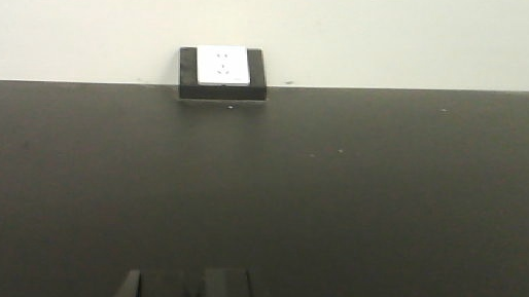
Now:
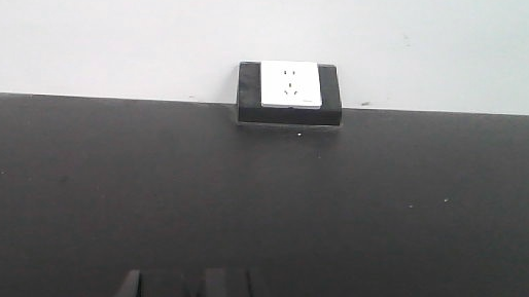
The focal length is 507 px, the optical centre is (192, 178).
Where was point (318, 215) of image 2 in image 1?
[239, 163]
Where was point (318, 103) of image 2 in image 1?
[247, 81]
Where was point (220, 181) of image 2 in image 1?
[161, 142]
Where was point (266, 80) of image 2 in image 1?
[201, 62]
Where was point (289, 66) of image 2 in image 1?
[222, 50]
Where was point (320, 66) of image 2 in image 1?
[248, 49]
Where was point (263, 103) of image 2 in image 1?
[200, 82]
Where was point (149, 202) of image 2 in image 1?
[101, 159]
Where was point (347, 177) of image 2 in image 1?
[266, 137]
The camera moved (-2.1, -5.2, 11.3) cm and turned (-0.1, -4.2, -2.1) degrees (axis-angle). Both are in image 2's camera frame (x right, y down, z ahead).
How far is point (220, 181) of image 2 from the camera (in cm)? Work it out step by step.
Same point in image 1: (161, 142)
Lens distortion: small
Corrected for the turn = (161, 142) rotated by (0.1, 4.2, 2.1) degrees = (200, 141)
Disparity in y = 141 - 181 = -40 px
Pixels from centre = 141 - 178 = -37 px
Depth = (focal length · move down - pixels from centre · move ahead) / disparity = (507 · (-5.2) - (-37) · 11.3) / (-40) = (-2636.4 - (-418.1)) / (-40) = -2218.3 / (-40) = 55.5 cm
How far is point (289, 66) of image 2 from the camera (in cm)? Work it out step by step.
Same point in image 1: (222, 50)
Lens distortion: small
Corrected for the turn = (222, 50) rotated by (0.1, 4.2, 2.1) degrees = (264, 50)
Disparity in x = 264 - 289 = -25 px
Pixels from centre = 264 - 192 = 72 px
Depth = (focal length · move right - pixels from centre · move ahead) / disparity = (507 · (-2.1) - 72 · 11.3) / (-25) = (-1064.7 - 813.6) / (-25) = -1878.3 / (-25) = 75.1 cm
